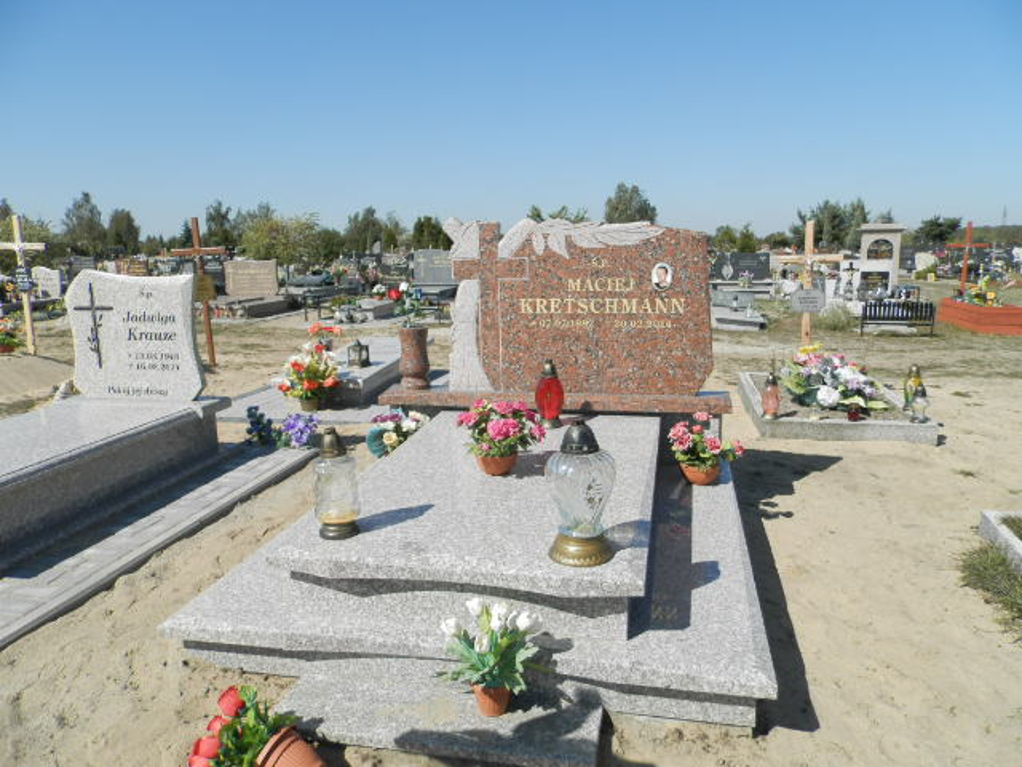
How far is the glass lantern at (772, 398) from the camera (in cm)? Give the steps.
Endpoints: (772, 370), (772, 419)
Actual size ≈ 29.3 cm
Size in the image = 419 − 370 = 49 px
Focal length ≈ 740 px
Depth = focal length × actual size / size in the image = 740 × 29.3 / 49 = 442.5 cm
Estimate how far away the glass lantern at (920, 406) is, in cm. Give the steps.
Endpoints: (919, 385), (919, 422)
Actual size ≈ 21.6 cm
Size in the image = 422 − 385 = 37 px
Depth = focal length × actual size / size in the image = 740 × 21.6 / 37 = 432.0 cm
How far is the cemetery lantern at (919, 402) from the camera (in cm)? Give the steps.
Endpoints: (920, 383), (920, 423)
Actual size ≈ 23.1 cm
Size in the image = 423 − 383 = 40 px
Depth = focal length × actual size / size in the image = 740 × 23.1 / 40 = 427.4 cm
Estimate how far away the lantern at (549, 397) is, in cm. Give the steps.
Endpoints: (549, 359), (549, 427)
Actual size ≈ 33.2 cm
Size in the image = 427 − 359 = 68 px
Depth = focal length × actual size / size in the image = 740 × 33.2 / 68 = 361.3 cm
